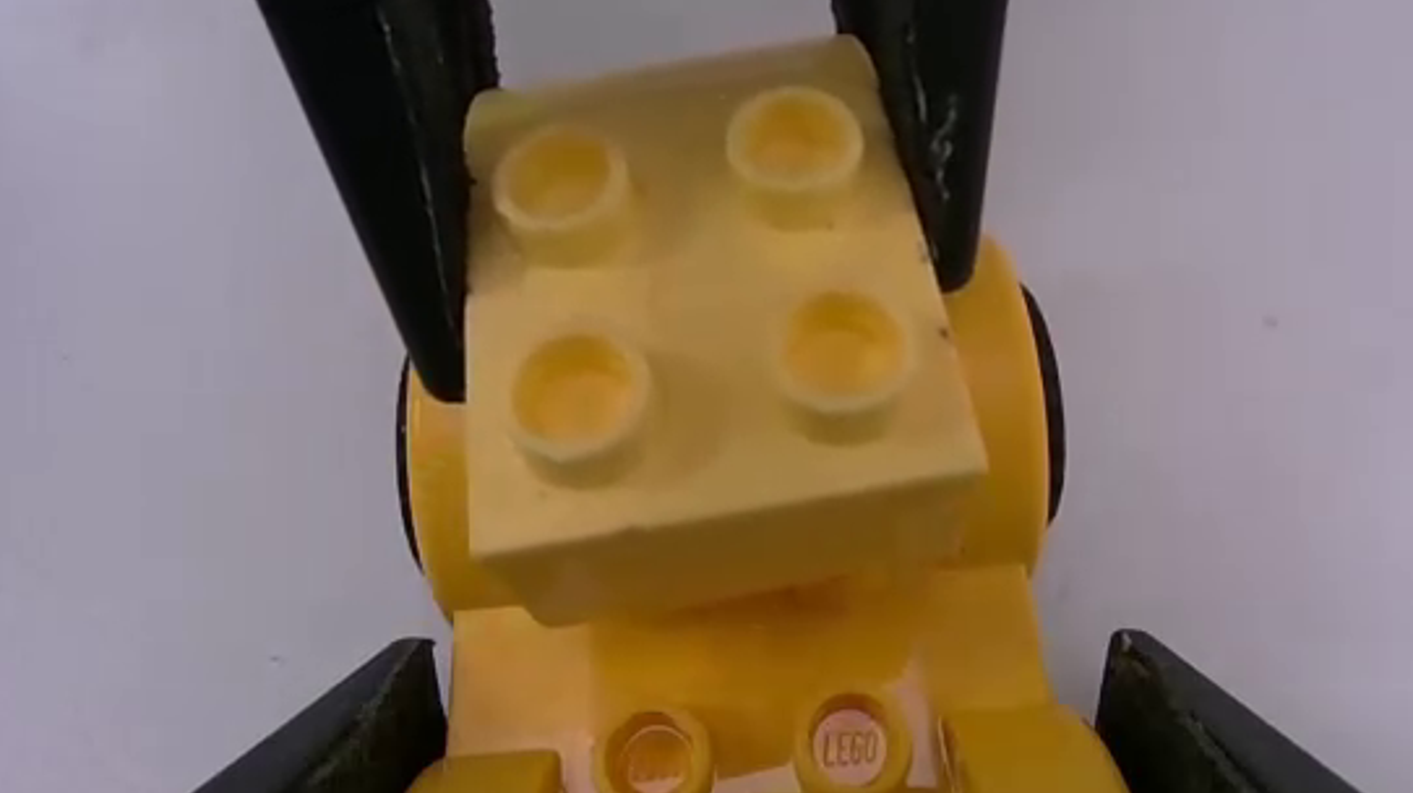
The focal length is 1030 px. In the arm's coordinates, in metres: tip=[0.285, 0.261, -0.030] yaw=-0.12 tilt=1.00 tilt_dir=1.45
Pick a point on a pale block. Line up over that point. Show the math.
Pale block: pixel (715, 311)
Going straight down, the gripper lands at: (777, 695)
Gap right in the image ≈ -0.003 m
Gap up in the image ≈ 0.020 m
Image right, in the arm's axes = (cos(yaw), sin(yaw)) = (cos(-0.12), sin(-0.12)) = (0.993, -0.120)
Image up, in the arm's axes = (-sin(yaw), cos(yaw)) = (0.120, 0.993)
Move = gap right × image right + gap up × image up = -0.003 × (0.993, -0.120) + 0.020 × (0.120, 0.993) = (-0.001, 0.020) m
Target = tip + move = (0.285, 0.261) + (-0.001, 0.020) = (0.284, 0.281) m
Distance to move = √((-0.001)² + 0.020²) = 0.02002 m
Lined up before the move (within 0.02 m)? 0.02002 ≥ 0.02, so no
